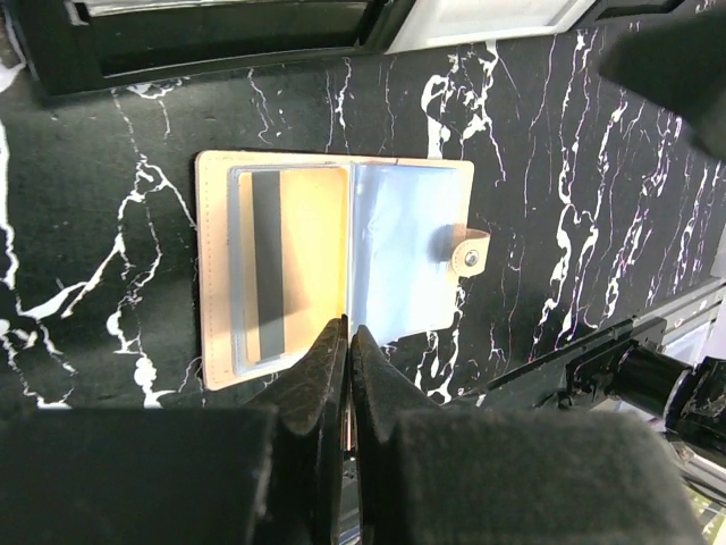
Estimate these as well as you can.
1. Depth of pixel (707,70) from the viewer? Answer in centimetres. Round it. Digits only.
13
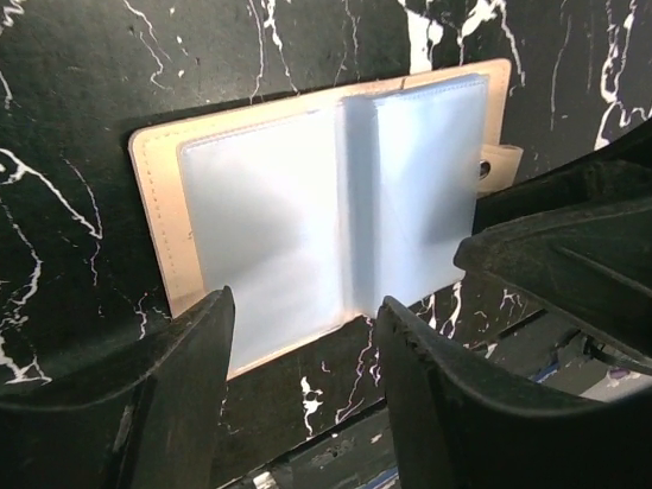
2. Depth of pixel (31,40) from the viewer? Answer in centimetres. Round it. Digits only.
11
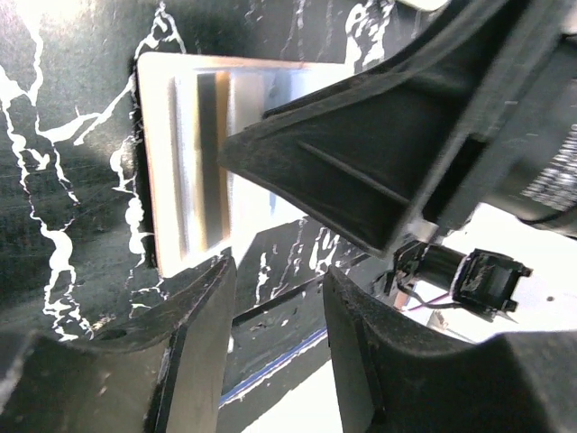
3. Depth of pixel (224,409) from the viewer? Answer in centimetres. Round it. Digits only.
27
